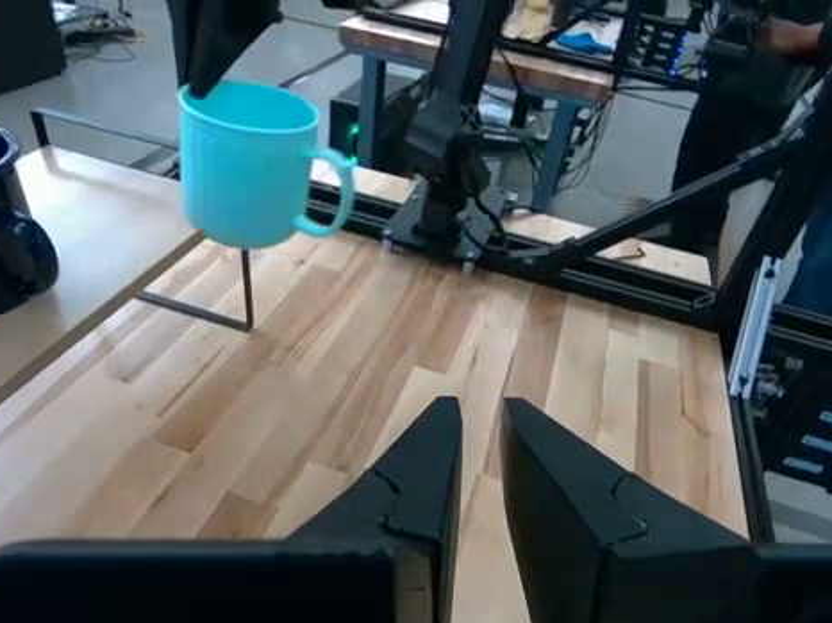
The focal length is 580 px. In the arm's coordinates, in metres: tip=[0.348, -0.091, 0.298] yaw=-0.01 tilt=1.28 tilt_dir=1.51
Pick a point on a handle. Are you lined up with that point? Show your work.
Handle: pixel (22, 241)
Going straight down, the gripper lands: below the picture
Error right in the picture ~ -0.228 m
Error up in the picture ~ 0.207 m
Picture right, in the arm's axes = (cos(yaw), sin(yaw)) = (cos(-0.01), sin(-0.01)) = (1.000, -0.010)
Picture up, in the arm's axes = (-sin(yaw), cos(yaw)) = (0.010, 1.000)
Move = error right * picture right + error up * picture up = -0.228 * (1.000, -0.010) + 0.207 * (0.010, 1.000) = (-0.226, 0.209) m
Target = tip + move = (0.348, -0.091) + (-0.226, 0.209) = (0.122, 0.118) m
Distance to move = sqrt((-0.226)**2 + 0.209**2) = 0.308 m
Lined up (within 0.02 m)? 0.308 >= 0.02, so no
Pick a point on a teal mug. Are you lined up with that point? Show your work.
Teal mug: pixel (247, 186)
Going straight down, the gripper lands: below the picture
Error right in the picture ~ -0.117 m
Error up in the picture ~ 0.262 m
Picture right, in the arm's axes = (cos(yaw), sin(yaw)) = (cos(-0.01), sin(-0.01)) = (1.000, -0.010)
Picture up, in the arm's axes = (-sin(yaw), cos(yaw)) = (0.010, 1.000)
Move = error right * picture right + error up * picture up = -0.117 * (1.000, -0.010) + 0.262 * (0.010, 1.000) = (-0.114, 0.263) m
Target = tip + move = (0.348, -0.091) + (-0.114, 0.263) = (0.234, 0.172) m
Distance to move = sqrt((-0.114)**2 + 0.263**2) = 0.287 m
Lined up (within 0.02 m)? 0.287 >= 0.02, so no
